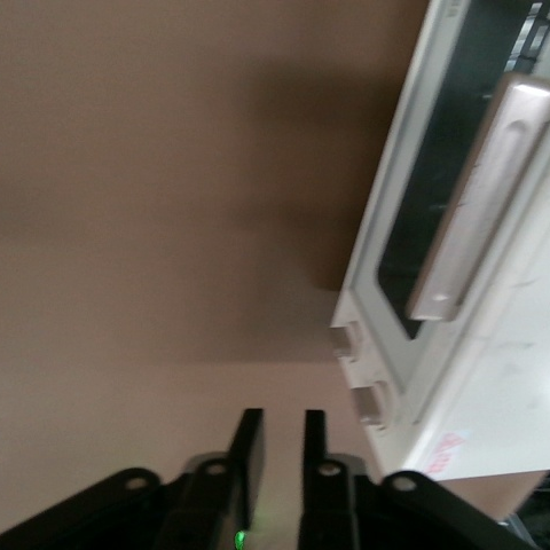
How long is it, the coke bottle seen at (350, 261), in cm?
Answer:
Not in the image
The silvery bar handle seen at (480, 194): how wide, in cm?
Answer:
Roughly 2.8 cm
